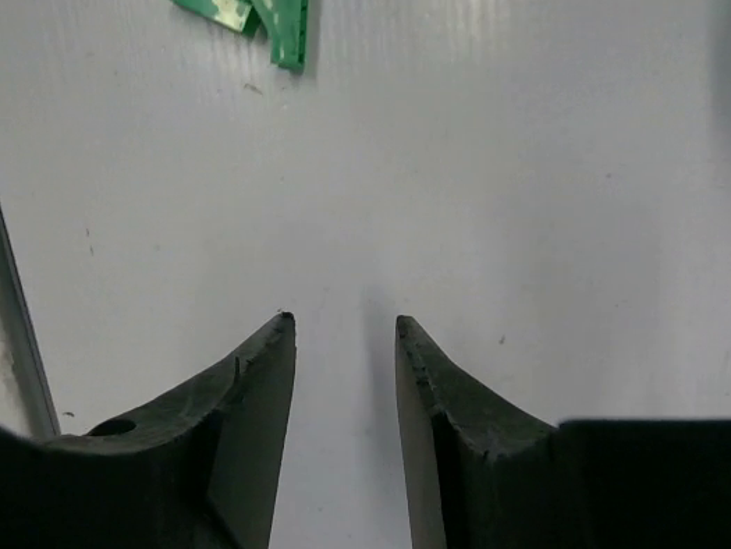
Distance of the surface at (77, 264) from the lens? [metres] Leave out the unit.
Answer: 0.222
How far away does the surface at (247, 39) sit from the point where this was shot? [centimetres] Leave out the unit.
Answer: 19.5
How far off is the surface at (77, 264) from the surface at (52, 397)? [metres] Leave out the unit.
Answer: 0.064
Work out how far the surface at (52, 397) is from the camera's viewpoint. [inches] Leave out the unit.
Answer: 9.4
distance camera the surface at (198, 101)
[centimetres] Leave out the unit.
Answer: 20.2
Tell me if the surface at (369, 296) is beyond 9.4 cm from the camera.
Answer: yes
